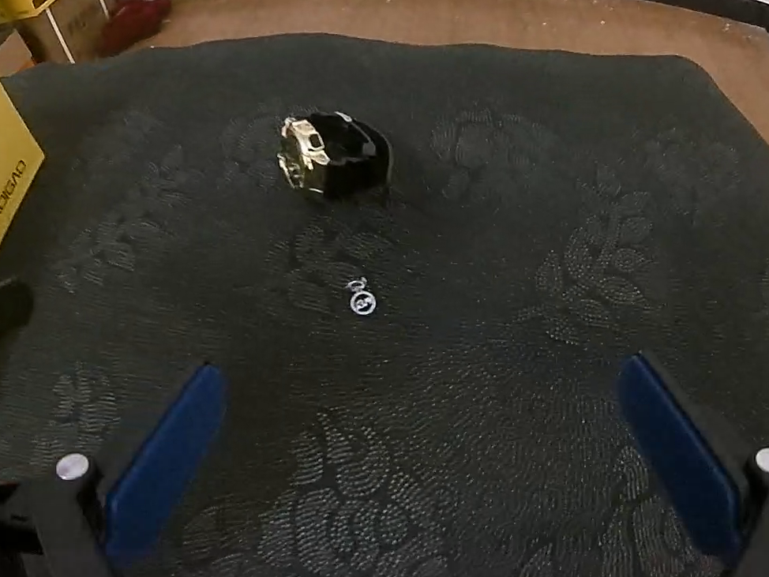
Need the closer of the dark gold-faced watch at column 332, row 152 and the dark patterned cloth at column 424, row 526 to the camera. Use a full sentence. Comparing the dark gold-faced watch at column 332, row 152 with the dark patterned cloth at column 424, row 526, the nearer to the camera is the dark patterned cloth.
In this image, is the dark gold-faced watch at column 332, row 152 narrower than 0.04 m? no
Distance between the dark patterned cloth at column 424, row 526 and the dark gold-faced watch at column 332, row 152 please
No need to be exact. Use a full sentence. The estimated distance from the dark gold-faced watch at column 332, row 152 to the dark patterned cloth at column 424, row 526 is 8 in.
